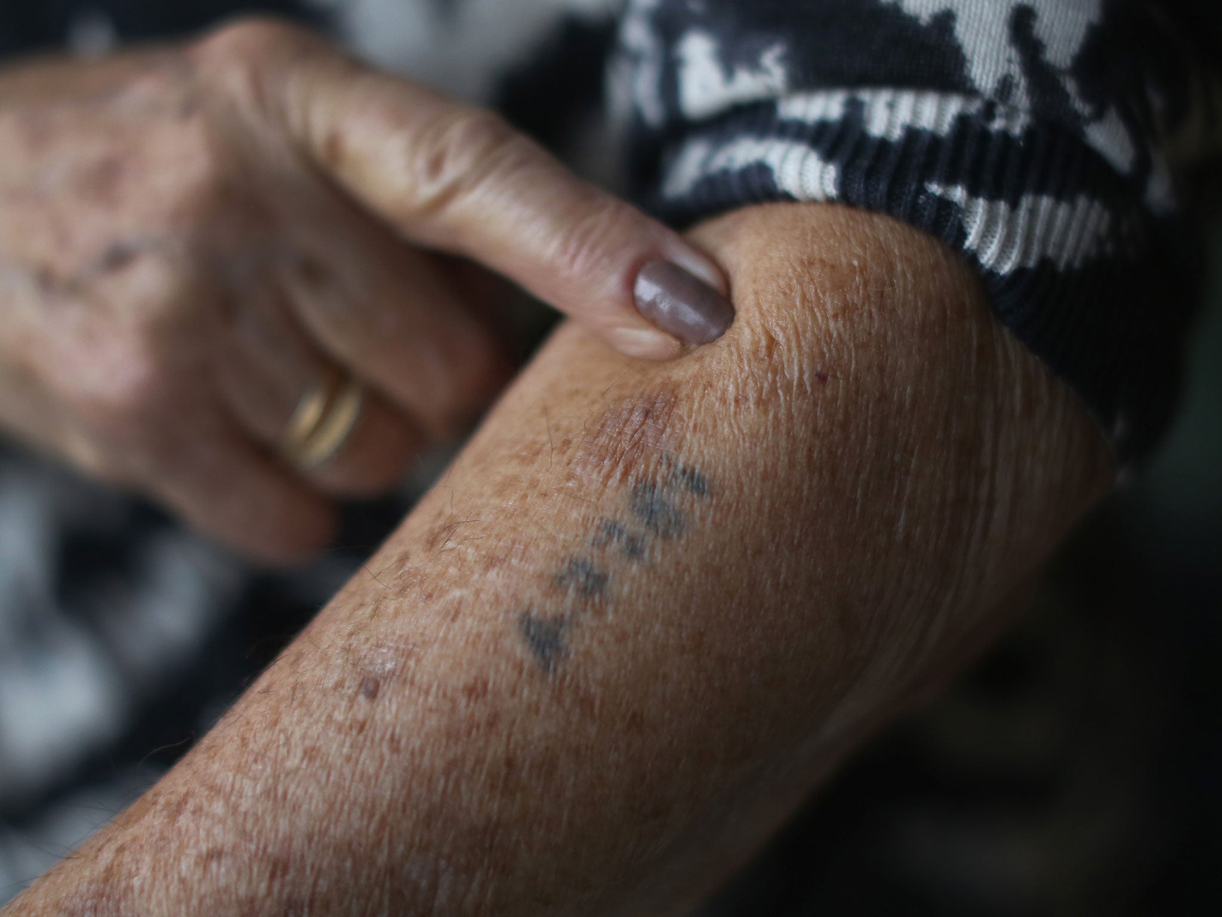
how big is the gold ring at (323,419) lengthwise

about 1.9 cm

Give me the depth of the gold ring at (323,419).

about 22.5 cm

